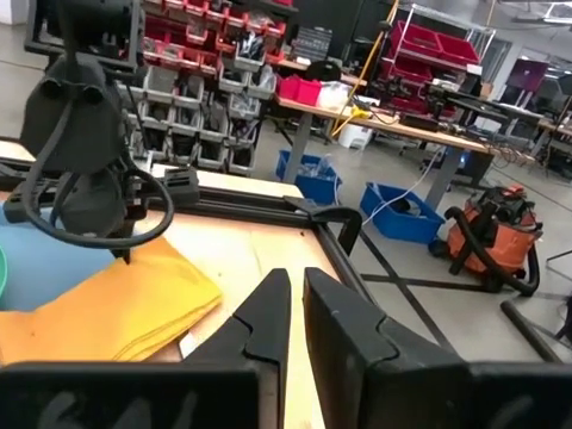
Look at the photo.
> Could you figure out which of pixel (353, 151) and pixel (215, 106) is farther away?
pixel (353, 151)
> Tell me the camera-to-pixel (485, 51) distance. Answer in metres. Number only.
5.09
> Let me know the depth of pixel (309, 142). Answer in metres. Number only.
4.44
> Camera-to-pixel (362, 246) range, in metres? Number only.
2.56
